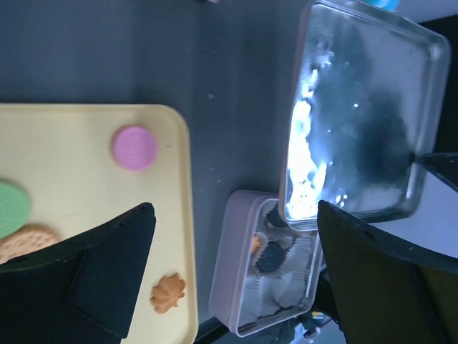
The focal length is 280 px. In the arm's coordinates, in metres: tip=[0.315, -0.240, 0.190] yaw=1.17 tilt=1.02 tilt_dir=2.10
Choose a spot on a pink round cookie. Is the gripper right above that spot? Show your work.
Pink round cookie: at (134, 146)
Spot straight below the gripper: (116, 177)
Offset right in the picture ≈ 0.017 m
Offset up in the picture ≈ 0.030 m
Picture right, in the arm's axes = (cos(yaw), sin(yaw)) = (cos(1.17), sin(1.17)) = (0.390, 0.921)
Picture up, in the arm's axes = (-sin(yaw), cos(yaw)) = (-0.921, 0.390)
Move = offset right × picture right + offset up × picture up = 0.017 × (0.390, 0.921) + 0.030 × (-0.921, 0.390) = (-0.021, 0.027) m
Goal = tip + move = (0.315, -0.240) + (-0.021, 0.027) = (0.294, -0.213) m
Distance to move = √((-0.021)² + 0.027²) = 0.034 m
Lined up (within 0.02 m)? 0.034 ≥ 0.02, so no
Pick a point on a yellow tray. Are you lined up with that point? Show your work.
Yellow tray: at (54, 152)
Spot straight below the gripper: (116, 177)
Offset right in the picture ≈ -0.052 m
Offset up in the picture ≈ 0.027 m
Picture right, in the arm's axes = (cos(yaw), sin(yaw)) = (cos(1.17), sin(1.17)) = (0.390, 0.921)
Picture up, in the arm's axes = (-sin(yaw), cos(yaw)) = (-0.921, 0.390)
Move = offset right × picture right + offset up × picture up = -0.052 × (0.390, 0.921) + 0.027 × (-0.921, 0.390) = (-0.045, -0.037) m
Goal = tip + move = (0.315, -0.240) + (-0.045, -0.037) = (0.270, -0.277) m
Distance to move = √((-0.045)² + (-0.037)²) = 0.058 m
Lined up (within 0.02 m)? 0.058 ≥ 0.02, so no
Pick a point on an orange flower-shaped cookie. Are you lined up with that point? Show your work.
Orange flower-shaped cookie: at (169, 290)
Spot straight below the gripper: (116, 177)
Offset right in the picture ≈ 0.052 m
Offset up in the picture ≈ -0.138 m
Picture right, in the arm's axes = (cos(yaw), sin(yaw)) = (cos(1.17), sin(1.17)) = (0.390, 0.921)
Picture up, in the arm's axes = (-sin(yaw), cos(yaw)) = (-0.921, 0.390)
Move = offset right × picture right + offset up × picture up = 0.052 × (0.390, 0.921) + (-0.138) × (-0.921, 0.390) = (0.147, -0.006) m
Goal = tip + move = (0.315, -0.240) + (0.147, -0.006) = (0.462, -0.246) m
Distance to move = √(0.147² + (-0.006)²) = 0.147 m
Lined up (within 0.02 m)? 0.147 ≥ 0.02, so no
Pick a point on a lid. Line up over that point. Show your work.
Lid: at (368, 102)
Spot straight below the gripper: (116, 177)
Offset right in the picture ≈ 0.170 m
Offset up in the picture ≈ 0.070 m
Picture right, in the arm's axes = (cos(yaw), sin(yaw)) = (cos(1.17), sin(1.17)) = (0.390, 0.921)
Picture up, in the arm's axes = (-sin(yaw), cos(yaw)) = (-0.921, 0.390)
Move = offset right × picture right + offset up × picture up = 0.170 × (0.390, 0.921) + 0.070 × (-0.921, 0.390) = (0.002, 0.184) m
Goal = tip + move = (0.315, -0.240) + (0.002, 0.184) = (0.317, -0.056) m
Distance to move = √(0.002² + 0.184²) = 0.184 m
Lined up before moving (within 0.02 m)? 0.184 ≥ 0.02, so no
